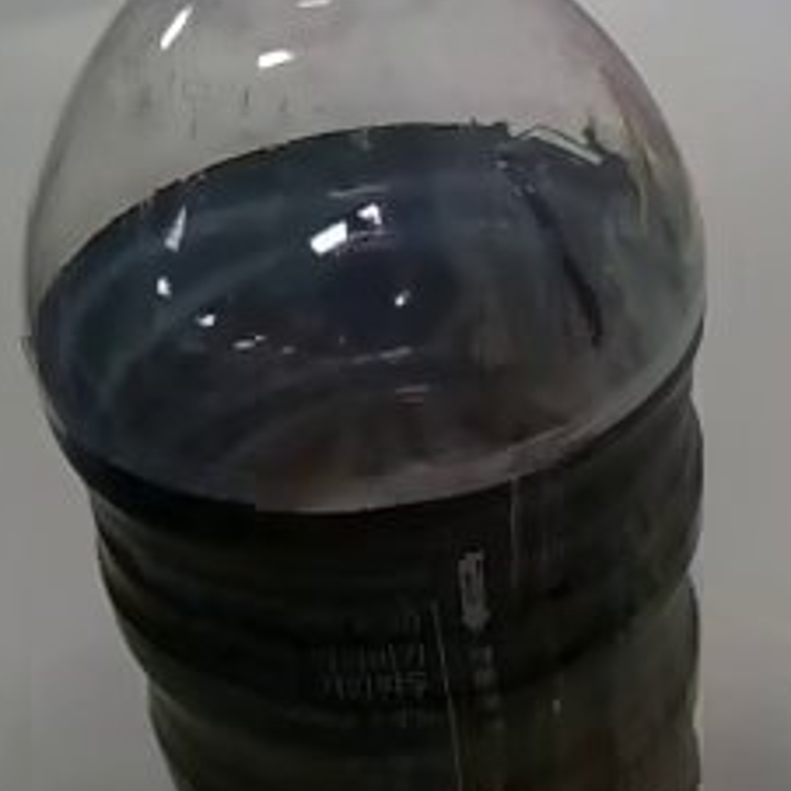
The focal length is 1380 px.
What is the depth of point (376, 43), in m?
0.113
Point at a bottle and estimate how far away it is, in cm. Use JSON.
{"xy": [369, 330], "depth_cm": 11.4}
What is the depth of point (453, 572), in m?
0.122
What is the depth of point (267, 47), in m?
0.113
